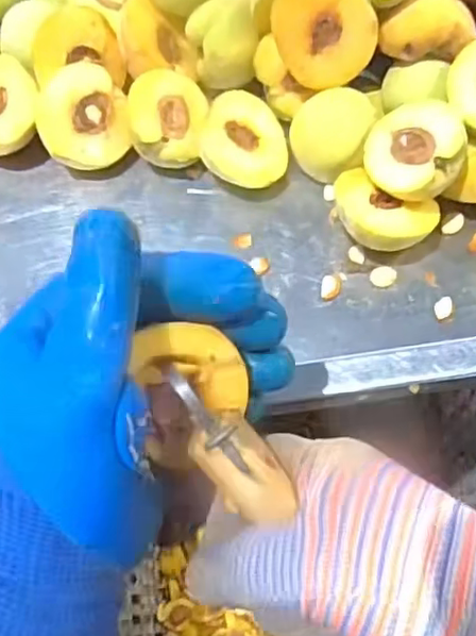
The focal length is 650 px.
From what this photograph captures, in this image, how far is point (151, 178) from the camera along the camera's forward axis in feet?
1.45

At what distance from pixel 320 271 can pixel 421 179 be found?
8.0 cm

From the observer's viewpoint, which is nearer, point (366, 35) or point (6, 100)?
point (366, 35)

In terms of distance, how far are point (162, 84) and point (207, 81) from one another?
0.129 feet

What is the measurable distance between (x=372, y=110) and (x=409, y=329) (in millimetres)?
138

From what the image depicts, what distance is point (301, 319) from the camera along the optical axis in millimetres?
388

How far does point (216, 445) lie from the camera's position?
0.22 meters

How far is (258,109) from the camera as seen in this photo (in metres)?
0.41

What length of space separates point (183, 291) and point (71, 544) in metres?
0.09

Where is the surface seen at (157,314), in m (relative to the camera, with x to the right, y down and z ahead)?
(-0.028, -0.001, 0.235)

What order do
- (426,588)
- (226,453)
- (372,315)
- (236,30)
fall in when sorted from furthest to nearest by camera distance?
(236,30) → (372,315) → (226,453) → (426,588)

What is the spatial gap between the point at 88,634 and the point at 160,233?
0.26 m

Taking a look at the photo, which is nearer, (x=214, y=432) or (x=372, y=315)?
(x=214, y=432)

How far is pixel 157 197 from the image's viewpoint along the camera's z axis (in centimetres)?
43.7

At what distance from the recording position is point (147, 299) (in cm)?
23.2

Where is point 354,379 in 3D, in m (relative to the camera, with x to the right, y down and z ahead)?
(0.057, 0.030, 0.314)

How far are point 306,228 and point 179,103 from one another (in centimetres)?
11.2

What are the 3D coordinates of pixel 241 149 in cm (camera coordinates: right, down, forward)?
(0.3, -10.2, 41.0)

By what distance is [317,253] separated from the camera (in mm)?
406

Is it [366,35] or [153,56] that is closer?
[366,35]

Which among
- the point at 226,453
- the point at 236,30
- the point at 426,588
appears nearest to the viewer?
the point at 426,588

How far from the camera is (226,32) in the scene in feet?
1.41

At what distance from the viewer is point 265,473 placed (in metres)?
0.23
